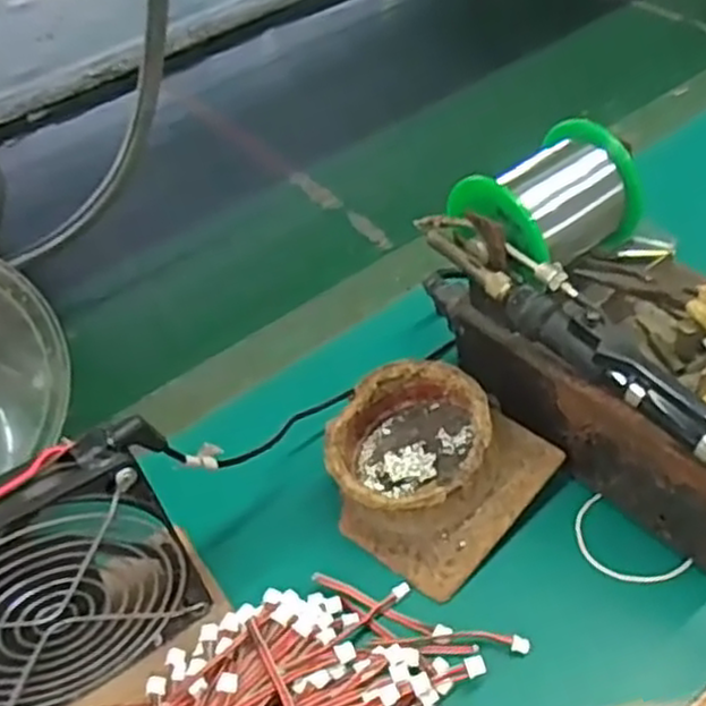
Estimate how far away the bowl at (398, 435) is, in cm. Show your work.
Edges: (324, 433), (493, 432)
Real size: about 8.7 cm
Size in pixels = sqrt((493 - 324)^2 + (433 - 432)^2) = 169 px
Focal length: about 810 px
Distance from the camera = focal length * real size / size in pixels = 810 * 8.7 / 169 = 41.7 cm
